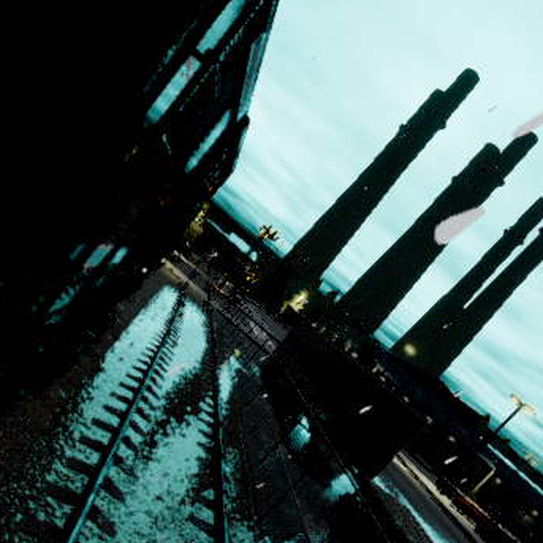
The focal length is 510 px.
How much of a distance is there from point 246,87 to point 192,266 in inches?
2185

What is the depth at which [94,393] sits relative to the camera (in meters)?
8.58

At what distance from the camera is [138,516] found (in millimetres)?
6032

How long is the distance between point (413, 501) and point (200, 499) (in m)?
24.8

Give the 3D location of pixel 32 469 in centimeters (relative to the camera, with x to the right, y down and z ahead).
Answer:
(-283, 232, 543)

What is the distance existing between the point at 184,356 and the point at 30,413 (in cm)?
967

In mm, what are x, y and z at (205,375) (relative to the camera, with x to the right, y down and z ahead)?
(-2168, 3392, 15822)

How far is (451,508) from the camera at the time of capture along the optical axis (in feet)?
126

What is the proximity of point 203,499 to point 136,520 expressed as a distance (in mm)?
2032

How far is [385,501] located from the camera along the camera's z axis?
13.0m

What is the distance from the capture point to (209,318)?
28.6m

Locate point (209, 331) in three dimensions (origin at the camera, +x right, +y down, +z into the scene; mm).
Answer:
(-3104, 3046, 24630)

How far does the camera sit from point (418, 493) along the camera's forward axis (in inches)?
1326

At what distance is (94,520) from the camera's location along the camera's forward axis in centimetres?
524

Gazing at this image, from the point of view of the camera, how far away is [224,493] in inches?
320

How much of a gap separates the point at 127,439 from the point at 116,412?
79 centimetres

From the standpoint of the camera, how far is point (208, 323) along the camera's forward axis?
26.7m

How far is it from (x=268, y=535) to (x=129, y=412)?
3547mm
